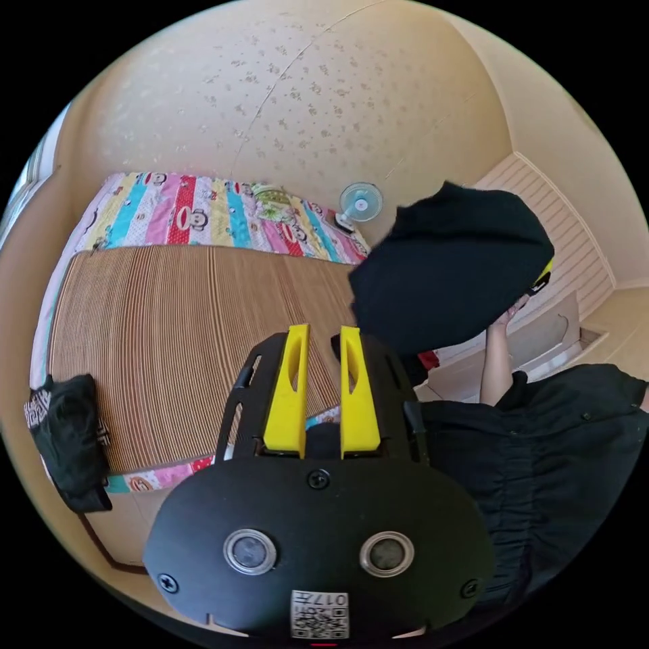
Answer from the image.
- Of the spot at [231, 357] and the spot at [305, 206], which is a longer way from the camera?
= spot at [305, 206]
- Of the spot at [174, 391] and the spot at [261, 282], which is a longer way from the camera?
= spot at [261, 282]
- Of the spot at [481, 352] and the spot at [231, 277], which is a longer way from the camera?
= spot at [481, 352]
- Could you check if the spot at [211, 427] is closer to the camera than 90 cm? (Y/N)
= Y.
